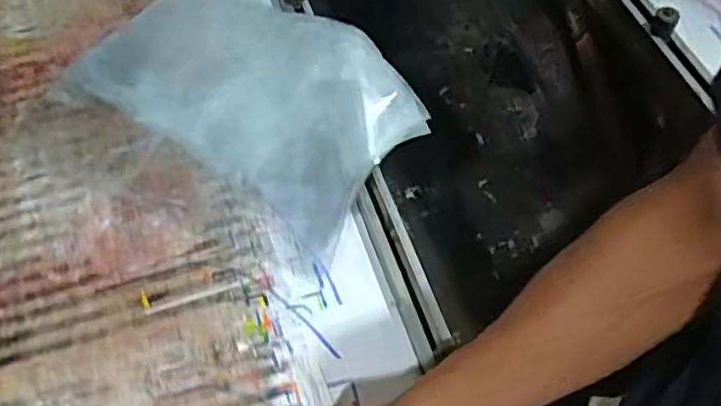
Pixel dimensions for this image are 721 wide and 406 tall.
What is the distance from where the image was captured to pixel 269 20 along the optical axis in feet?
3.077

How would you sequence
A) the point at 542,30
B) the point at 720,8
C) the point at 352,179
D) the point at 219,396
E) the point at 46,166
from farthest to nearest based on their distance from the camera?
1. the point at 542,30
2. the point at 720,8
3. the point at 46,166
4. the point at 352,179
5. the point at 219,396

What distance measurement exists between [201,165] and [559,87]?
49.36 inches

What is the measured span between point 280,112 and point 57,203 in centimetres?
29.1

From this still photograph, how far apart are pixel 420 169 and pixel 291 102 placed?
0.942m

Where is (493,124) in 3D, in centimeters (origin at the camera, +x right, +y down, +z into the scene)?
(36.0, -21.2, 176.8)

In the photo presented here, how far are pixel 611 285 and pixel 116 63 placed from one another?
0.739m

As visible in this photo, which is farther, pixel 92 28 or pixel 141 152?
pixel 92 28

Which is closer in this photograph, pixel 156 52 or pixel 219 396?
pixel 219 396

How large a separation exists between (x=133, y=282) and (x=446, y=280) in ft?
3.014

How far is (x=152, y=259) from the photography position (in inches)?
28.89

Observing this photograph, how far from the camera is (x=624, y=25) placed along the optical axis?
1.249 m

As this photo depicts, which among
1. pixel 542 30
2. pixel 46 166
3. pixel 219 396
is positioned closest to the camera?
pixel 219 396

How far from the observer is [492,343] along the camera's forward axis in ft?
1.427

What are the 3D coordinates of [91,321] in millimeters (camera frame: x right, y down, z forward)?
(-293, 129, 697)

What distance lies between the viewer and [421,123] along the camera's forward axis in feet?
2.537

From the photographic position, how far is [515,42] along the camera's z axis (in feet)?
5.754

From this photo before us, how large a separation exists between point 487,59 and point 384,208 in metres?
1.141

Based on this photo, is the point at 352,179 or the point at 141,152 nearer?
the point at 352,179

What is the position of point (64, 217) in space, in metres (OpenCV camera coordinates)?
(-0.353, 0.018, 0.774)

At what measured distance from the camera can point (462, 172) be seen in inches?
69.35

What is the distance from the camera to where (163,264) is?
731 millimetres

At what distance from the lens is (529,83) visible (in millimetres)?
1772
